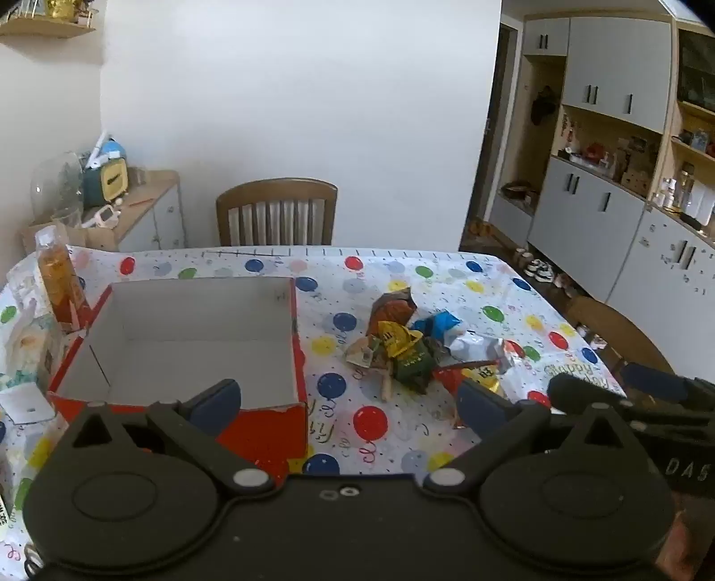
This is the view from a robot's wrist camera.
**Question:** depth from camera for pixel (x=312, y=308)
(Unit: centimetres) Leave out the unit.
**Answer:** 55.5

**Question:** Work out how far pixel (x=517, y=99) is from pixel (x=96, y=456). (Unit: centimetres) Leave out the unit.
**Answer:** 335.2

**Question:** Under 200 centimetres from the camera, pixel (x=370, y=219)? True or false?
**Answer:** true

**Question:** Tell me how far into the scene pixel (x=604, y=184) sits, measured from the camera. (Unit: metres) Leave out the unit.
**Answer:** 1.627

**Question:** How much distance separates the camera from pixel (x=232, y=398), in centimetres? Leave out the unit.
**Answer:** 11.9

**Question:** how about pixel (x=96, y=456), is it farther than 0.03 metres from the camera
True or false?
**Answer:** true

